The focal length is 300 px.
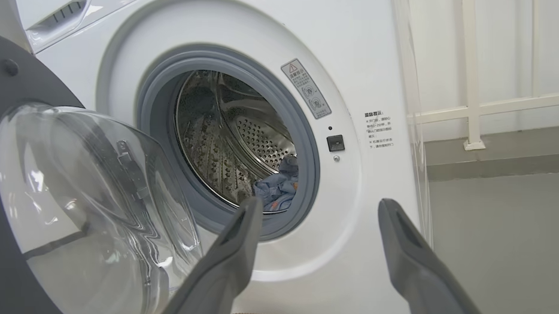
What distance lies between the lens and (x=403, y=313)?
410 millimetres

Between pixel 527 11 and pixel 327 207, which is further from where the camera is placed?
pixel 527 11

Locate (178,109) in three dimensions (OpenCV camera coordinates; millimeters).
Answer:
(-180, -86, 550)

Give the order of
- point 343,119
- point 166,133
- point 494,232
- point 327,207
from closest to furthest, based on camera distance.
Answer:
point 343,119, point 327,207, point 166,133, point 494,232

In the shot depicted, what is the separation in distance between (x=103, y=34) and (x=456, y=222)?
900mm

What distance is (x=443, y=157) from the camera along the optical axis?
969 mm

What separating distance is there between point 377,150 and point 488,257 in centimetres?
54.4

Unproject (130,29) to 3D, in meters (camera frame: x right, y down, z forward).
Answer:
(-0.205, -0.177, 0.424)

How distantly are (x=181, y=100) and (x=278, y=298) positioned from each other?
0.39 m

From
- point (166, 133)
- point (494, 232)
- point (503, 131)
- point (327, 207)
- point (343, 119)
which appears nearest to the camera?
point (343, 119)

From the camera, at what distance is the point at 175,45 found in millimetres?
409

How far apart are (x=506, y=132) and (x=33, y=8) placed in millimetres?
1308

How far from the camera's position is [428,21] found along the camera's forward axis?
85.3cm

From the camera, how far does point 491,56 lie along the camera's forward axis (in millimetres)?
853

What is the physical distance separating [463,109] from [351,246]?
0.77 meters

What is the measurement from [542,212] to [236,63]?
2.873 feet

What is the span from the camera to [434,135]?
1.02 meters

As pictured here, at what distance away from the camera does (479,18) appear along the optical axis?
0.82 metres

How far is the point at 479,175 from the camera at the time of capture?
3.028ft

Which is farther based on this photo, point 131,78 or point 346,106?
point 131,78

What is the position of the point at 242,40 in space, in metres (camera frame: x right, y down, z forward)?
(-0.045, -0.144, 0.369)

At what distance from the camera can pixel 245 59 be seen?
378mm

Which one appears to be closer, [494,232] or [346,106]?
[346,106]
